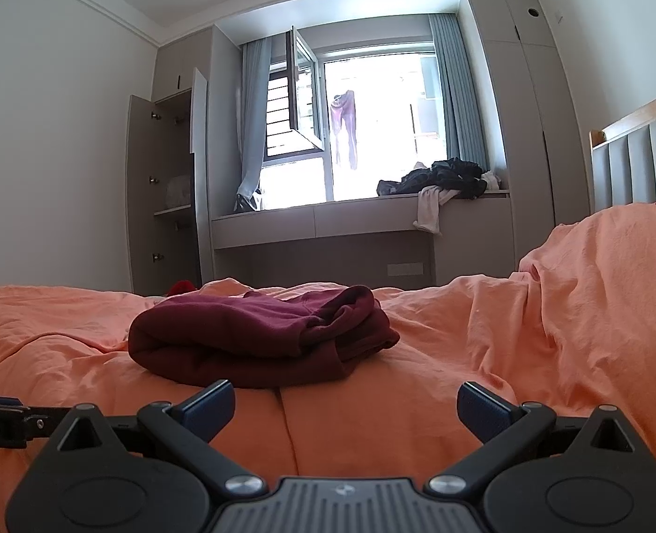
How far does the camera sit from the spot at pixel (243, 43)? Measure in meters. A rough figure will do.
2.5 m
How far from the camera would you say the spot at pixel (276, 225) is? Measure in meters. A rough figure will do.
2.1 m
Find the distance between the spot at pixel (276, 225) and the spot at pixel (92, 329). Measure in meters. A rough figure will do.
1.6 m
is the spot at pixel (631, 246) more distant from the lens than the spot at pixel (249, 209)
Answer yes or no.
no
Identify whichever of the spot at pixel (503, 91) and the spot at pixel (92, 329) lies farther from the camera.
the spot at pixel (503, 91)
